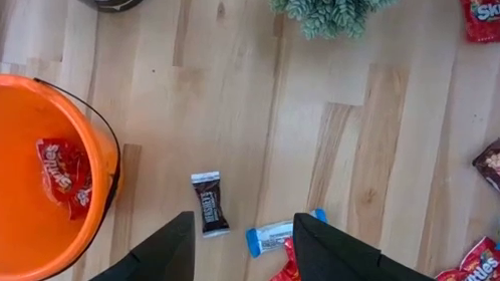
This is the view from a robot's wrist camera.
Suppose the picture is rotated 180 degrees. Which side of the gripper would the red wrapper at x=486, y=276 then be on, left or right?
left
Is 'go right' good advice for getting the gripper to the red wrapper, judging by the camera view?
yes
